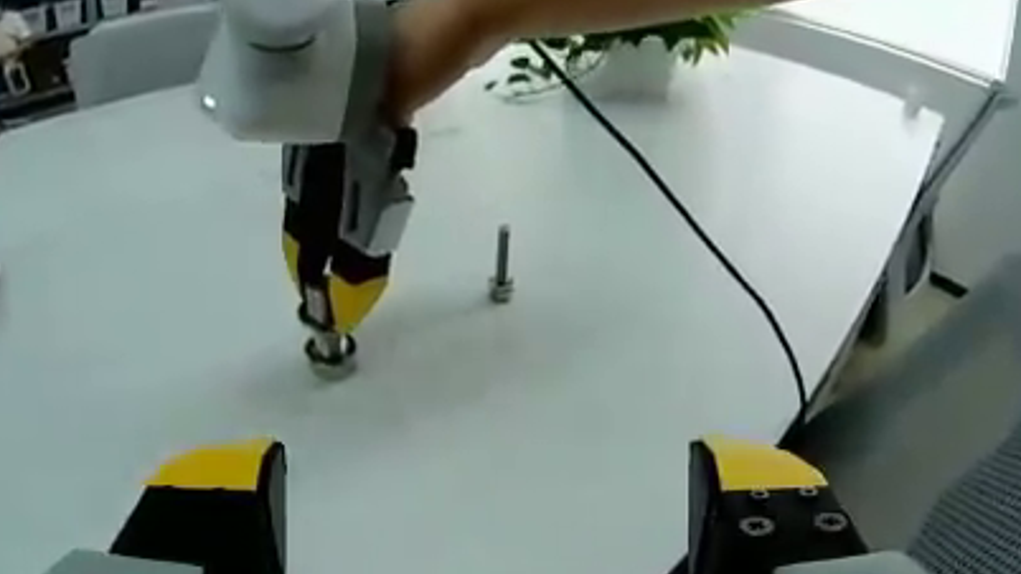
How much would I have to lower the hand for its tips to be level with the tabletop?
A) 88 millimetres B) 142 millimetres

B) 142 millimetres

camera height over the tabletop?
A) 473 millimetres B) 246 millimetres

B) 246 millimetres

